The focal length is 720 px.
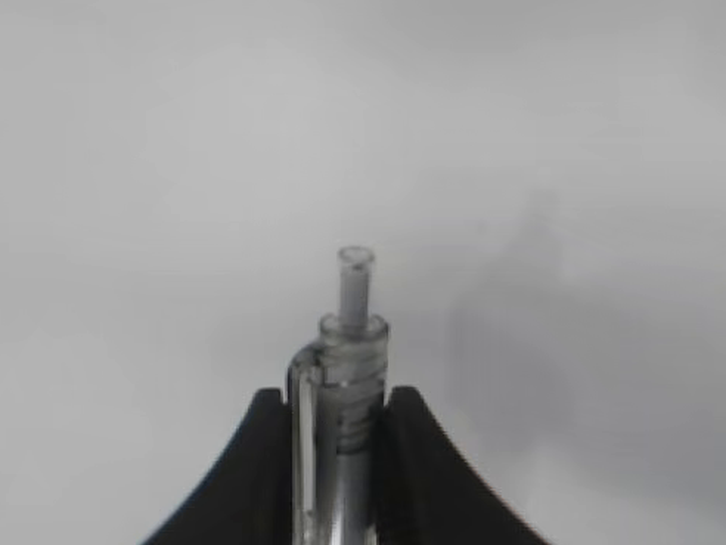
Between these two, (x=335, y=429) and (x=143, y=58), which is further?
(x=143, y=58)

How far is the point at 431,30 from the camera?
14.5 centimetres

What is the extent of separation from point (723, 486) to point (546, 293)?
2.23 inches

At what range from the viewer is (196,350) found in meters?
0.184

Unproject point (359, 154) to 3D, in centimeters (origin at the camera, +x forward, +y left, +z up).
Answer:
(15.7, 0.1, 2.6)

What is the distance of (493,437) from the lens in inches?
6.70

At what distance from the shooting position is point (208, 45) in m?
0.156

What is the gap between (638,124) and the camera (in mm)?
142

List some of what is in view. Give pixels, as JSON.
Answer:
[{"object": "clear plastic pen", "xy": [341, 433]}]

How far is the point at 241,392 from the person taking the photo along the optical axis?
7.26 inches

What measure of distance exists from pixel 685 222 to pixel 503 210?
0.035 metres

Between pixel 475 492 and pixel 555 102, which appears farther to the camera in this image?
pixel 555 102

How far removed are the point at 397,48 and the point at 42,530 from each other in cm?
17.6

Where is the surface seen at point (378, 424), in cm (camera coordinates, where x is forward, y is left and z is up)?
(11.1, -0.2, -2.3)

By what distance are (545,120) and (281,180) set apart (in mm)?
58

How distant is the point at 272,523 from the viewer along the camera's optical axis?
82 mm

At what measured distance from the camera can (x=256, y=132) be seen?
160mm

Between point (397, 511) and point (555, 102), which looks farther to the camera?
point (555, 102)
